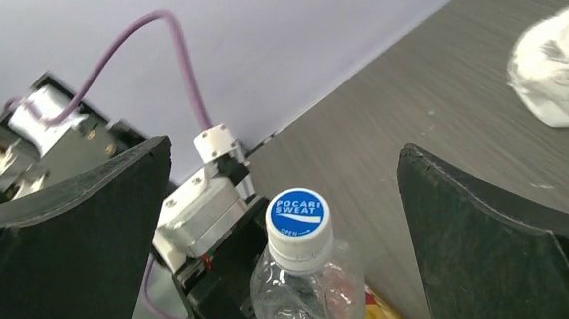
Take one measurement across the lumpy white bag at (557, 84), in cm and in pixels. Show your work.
True size ≈ 14.8 cm
Edges: (557, 14), (557, 126)
Size in the image = 126 − 14 = 112 px
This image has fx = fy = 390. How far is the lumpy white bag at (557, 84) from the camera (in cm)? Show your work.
Depth = focal length × true size / size in the image = 390 × 14.8 / 112 = 51.5 cm
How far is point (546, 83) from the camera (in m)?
0.47
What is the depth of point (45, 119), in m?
0.43
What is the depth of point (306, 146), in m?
0.78
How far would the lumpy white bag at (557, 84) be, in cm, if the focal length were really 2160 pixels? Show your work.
Depth = focal length × true size / size in the image = 2160 × 14.8 / 112 = 285.4 cm
